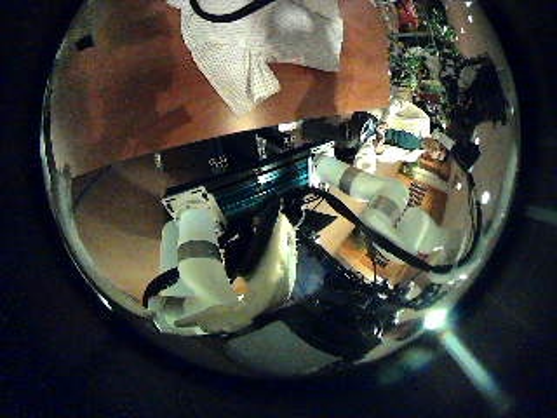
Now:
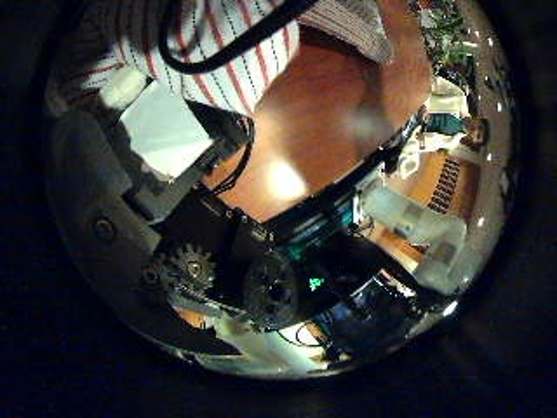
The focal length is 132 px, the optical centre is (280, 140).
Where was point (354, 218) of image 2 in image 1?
[309, 178]
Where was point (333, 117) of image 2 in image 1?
[295, 83]
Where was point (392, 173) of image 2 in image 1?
[349, 166]
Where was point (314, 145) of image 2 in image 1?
[283, 92]
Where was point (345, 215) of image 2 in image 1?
[302, 170]
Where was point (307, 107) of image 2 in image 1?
[283, 73]
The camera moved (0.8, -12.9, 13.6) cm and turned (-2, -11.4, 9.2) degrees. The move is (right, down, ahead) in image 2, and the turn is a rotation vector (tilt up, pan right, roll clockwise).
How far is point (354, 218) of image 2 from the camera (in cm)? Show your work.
In image 1: (309, 178)
Lens distortion: too large to triangulate
Estimated depth ≈ 31.5 cm
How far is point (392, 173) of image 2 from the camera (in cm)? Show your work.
In image 1: (349, 166)
Lens distortion: too large to triangulate
Estimated depth ≈ 60.7 cm
